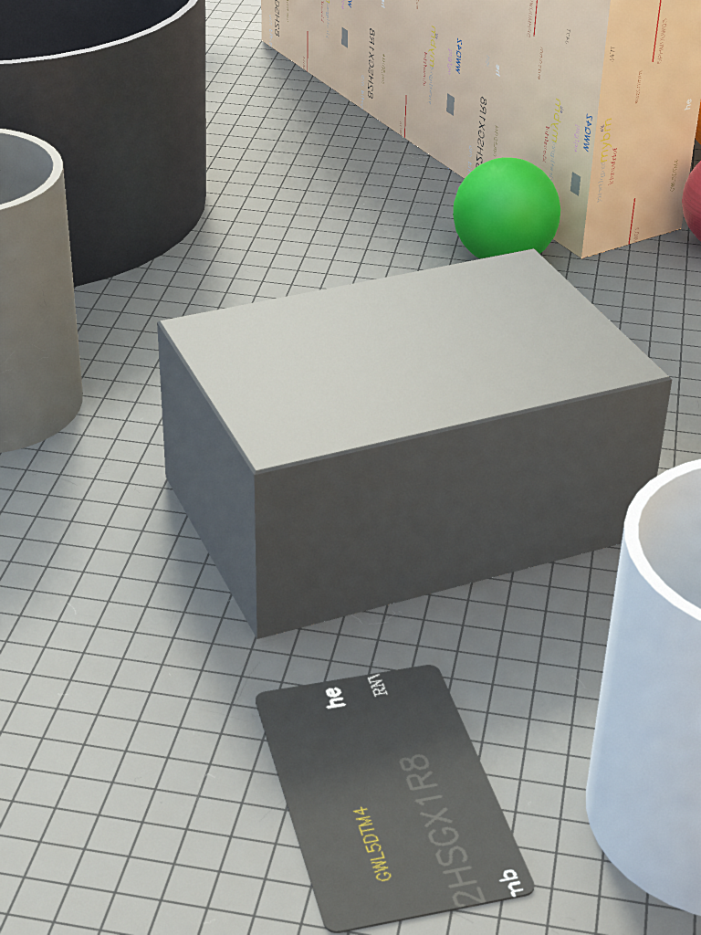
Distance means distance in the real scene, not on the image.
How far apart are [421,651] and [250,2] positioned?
0.530 m

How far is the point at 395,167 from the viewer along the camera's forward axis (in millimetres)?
750

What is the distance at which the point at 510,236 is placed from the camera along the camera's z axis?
0.653m

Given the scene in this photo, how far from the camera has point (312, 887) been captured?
1.366 ft

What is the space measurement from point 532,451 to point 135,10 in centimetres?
34.5

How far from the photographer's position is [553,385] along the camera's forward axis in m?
0.494

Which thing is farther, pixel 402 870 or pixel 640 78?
pixel 640 78

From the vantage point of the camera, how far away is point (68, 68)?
0.605 meters

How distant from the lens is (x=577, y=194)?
2.208 ft

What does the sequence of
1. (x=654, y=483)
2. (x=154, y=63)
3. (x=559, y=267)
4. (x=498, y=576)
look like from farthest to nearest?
(x=559, y=267) > (x=154, y=63) > (x=498, y=576) > (x=654, y=483)

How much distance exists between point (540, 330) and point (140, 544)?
14.2cm

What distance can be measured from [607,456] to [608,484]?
1.1 cm

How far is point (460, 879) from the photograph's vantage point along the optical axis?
1.374ft

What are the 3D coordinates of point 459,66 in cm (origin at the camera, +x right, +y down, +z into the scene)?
(4.7, -17.2, 71.8)

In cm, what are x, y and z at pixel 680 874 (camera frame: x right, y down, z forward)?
(8.0, 9.9, 40.7)

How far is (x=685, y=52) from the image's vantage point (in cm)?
65.5

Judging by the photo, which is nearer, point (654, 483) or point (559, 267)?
point (654, 483)

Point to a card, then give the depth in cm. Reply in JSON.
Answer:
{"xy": [389, 799], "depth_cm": 44.0}

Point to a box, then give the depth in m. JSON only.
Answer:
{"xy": [404, 435], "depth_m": 0.471}
